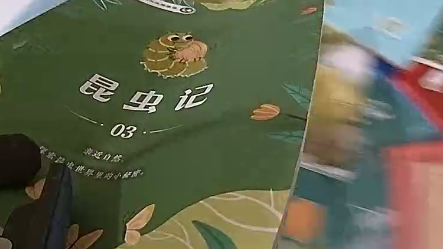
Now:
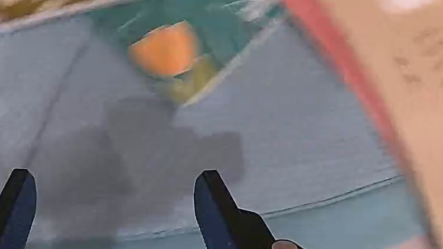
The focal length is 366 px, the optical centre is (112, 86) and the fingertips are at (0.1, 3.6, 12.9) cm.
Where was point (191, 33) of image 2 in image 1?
[325, 217]
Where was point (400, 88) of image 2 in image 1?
out of view
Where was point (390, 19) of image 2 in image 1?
out of view
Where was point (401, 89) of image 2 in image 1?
out of view
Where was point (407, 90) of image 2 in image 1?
out of view
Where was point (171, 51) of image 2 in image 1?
[304, 221]
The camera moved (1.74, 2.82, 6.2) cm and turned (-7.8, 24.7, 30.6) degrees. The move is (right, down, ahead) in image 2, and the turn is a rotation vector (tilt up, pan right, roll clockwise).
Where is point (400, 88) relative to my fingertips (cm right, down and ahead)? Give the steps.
Same point in image 1: out of view, so can't triangulate
Depth by eye ≈ 15.6 cm
Right of the camera ≈ 15.9 cm
Down from the camera ≈ 0.1 cm
Offset = (right, down, depth) - fingertips = (15.9, 0.1, 15.6) - (0.1, 3.6, 12.9) = (15.8, -3.5, 2.7) cm
Between the fingers? no
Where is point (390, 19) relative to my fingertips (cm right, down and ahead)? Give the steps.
Same point in image 1: out of view, so can't triangulate
Depth by eye ≈ 16.8 cm
Right of the camera ≈ 16.5 cm
Down from the camera ≈ -4.0 cm
Offset = (right, down, depth) - fingertips = (16.5, -4.0, 16.8) - (0.1, 3.6, 12.9) = (16.4, -7.6, 3.9) cm
Between the fingers? no
